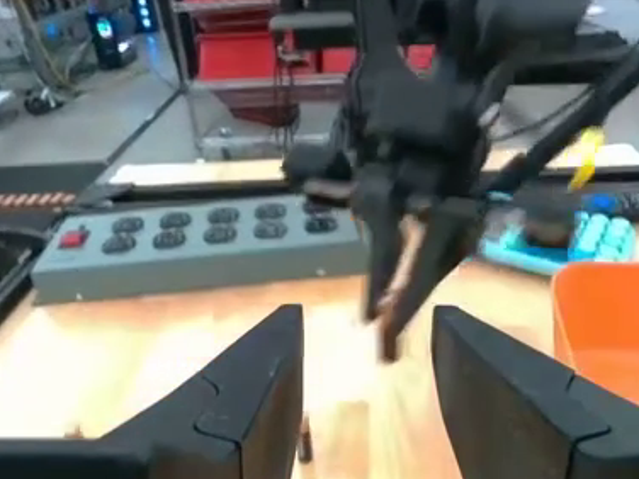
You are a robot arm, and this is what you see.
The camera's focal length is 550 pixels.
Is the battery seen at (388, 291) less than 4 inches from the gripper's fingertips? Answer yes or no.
No.

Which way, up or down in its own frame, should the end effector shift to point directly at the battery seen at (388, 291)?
Down.

